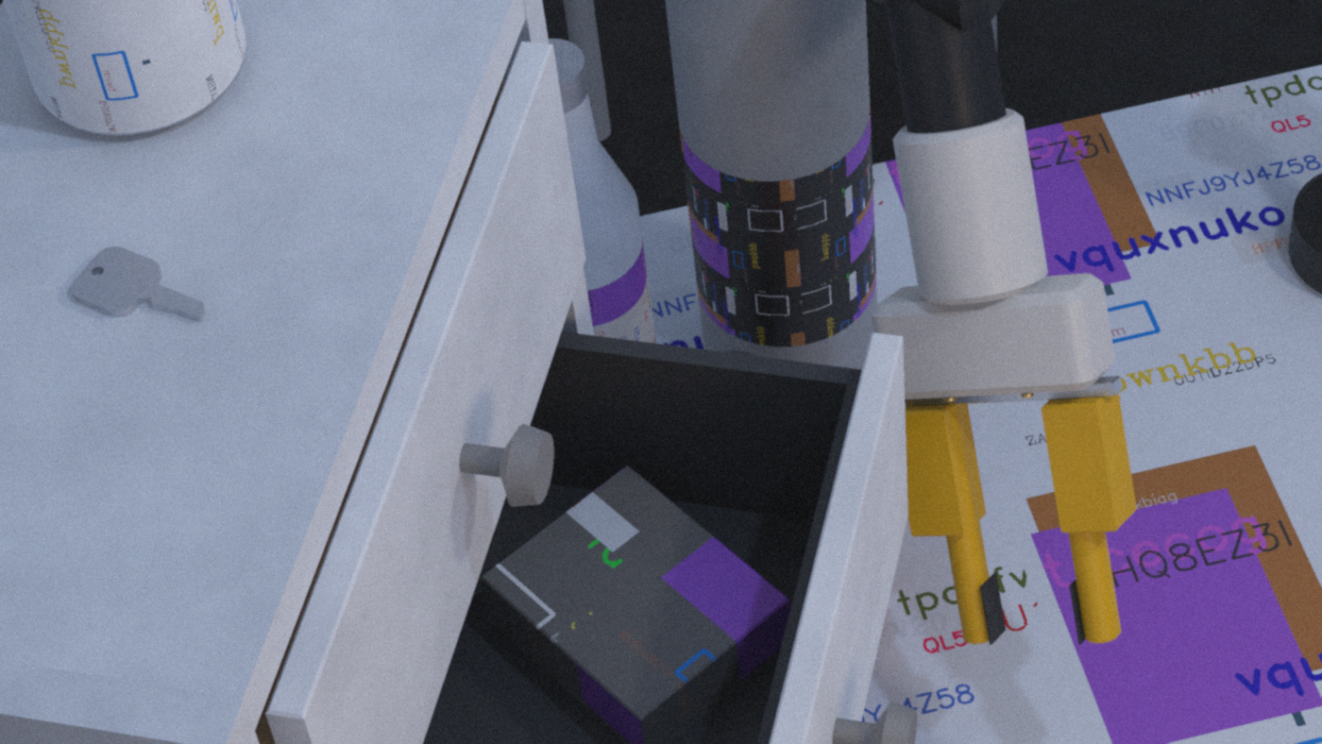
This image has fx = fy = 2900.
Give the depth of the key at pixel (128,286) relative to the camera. 0.926 m
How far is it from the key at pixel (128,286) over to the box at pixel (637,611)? 0.279 m
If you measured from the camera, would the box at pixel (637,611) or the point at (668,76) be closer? the box at pixel (637,611)
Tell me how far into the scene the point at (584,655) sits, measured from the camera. 1.108 m
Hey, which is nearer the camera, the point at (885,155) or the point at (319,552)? the point at (319,552)
